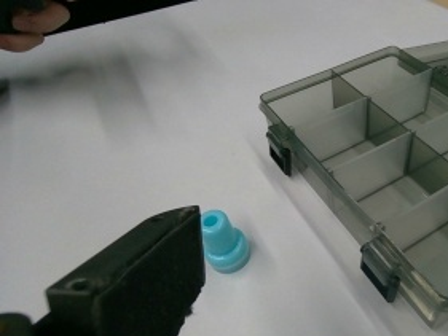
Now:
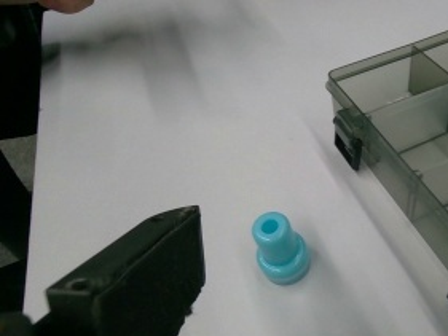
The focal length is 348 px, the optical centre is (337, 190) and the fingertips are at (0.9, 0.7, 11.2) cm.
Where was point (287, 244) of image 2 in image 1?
[227, 235]
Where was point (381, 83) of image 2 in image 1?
[309, 103]
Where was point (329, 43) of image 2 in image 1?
[265, 71]
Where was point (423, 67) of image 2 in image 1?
[341, 88]
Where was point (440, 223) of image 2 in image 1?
[351, 210]
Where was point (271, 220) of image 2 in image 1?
[212, 216]
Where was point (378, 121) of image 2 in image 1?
[301, 133]
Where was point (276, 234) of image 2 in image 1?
[216, 226]
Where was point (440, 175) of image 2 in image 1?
[352, 173]
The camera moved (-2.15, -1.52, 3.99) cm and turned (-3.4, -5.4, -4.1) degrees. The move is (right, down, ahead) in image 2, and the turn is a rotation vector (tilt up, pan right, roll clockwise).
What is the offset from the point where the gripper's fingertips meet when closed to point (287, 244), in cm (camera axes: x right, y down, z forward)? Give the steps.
Same point in image 1: (227, 235)
Lens distortion: small
Without the rotation = (227, 235) rotated by (3.4, 5.4, 4.1) degrees = (260, 207)
Shift in y = 207 - 244 = -37 px
Pixels from centre = 207 - 190 = 17 px
Depth = (focal length * move down - pixels from centre * move ahead) / shift = (348 * (-1.52) - 17 * 3.99) / (-37) = (-528.96 - 67.83) / (-37) = -596.79 / (-37) = 16.1 cm
Right of the camera = (x - centre x) * depth / focal length = (287 - 337) * 16.1 / 348 = -2.3 cm
Down from the camera = (y - centre y) * depth / focal length = (244 - 190) * 16.1 / 348 = 2.5 cm
From the fingertips = (right, down, depth) - fingertips = (-2.3, 2.5, 16.1) - (0.9, 0.7, 11.2) = (-3.2, 1.8, 4.9) cm
Would the fingertips close on that exact spot? no
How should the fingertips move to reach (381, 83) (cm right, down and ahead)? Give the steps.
Same point in image 1: (309, 103)
Lens distortion: small
Without the rotation = (309, 103) rotated by (3.4, 5.4, 4.1) degrees = (349, 80)
Shift in x = 349 - 381 = -32 px
Pixels from centre = 349 - 337 = 12 px
Depth = (focal length * move right - pixels from centre * move ahead) / shift = (348 * (-2.15) - 12 * 3.99) / (-32) = (-748.2 - 47.88) / (-32) = -796.08 / (-32) = 24.9 cm
Right of the camera = (x - centre x) * depth / focal length = (381 - 337) * 24.9 / 348 = 3.1 cm
Down from the camera = (y - centre y) * depth / focal length = (83 - 190) * 24.9 / 348 = -7.7 cm
From the fingertips = (right, down, depth) - fingertips = (3.1, -7.7, 24.9) - (0.9, 0.7, 11.2) = (2.2, -8.4, 13.7) cm
Would the fingertips close on that exact spot? no
